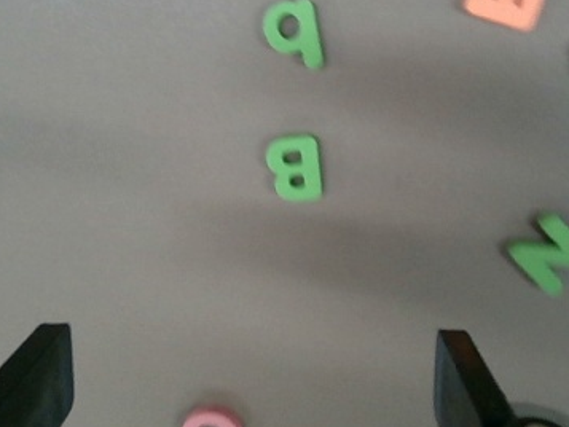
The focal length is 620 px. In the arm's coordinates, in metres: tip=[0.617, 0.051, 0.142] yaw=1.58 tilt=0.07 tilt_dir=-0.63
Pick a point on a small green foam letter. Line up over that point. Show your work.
Small green foam letter: at (294, 156)
Where the gripper would land: (285, 206)
Gap right in the image ≈ 0.005 m
Gap up in the image ≈ 0.025 m
Image right, in the arm's axes = (cos(yaw), sin(yaw)) = (cos(1.58), sin(1.58)) = (-0.009, 1.000)
Image up, in the arm's axes = (-sin(yaw), cos(yaw)) = (-1.000, -0.009)
Move = gap right × image right + gap up × image up = 0.005 × (-0.009, 1.000) + 0.025 × (-1.000, -0.009) = (-0.025, 0.005) m
New position = tip + move = (0.617, 0.051) + (-0.025, 0.005) = (0.592, 0.056) m
Length of the move = √((-0.025)² + 0.005²) = 0.025 m
Lined up before the move (within 0.02 m)? 0.025 ≥ 0.02, so no
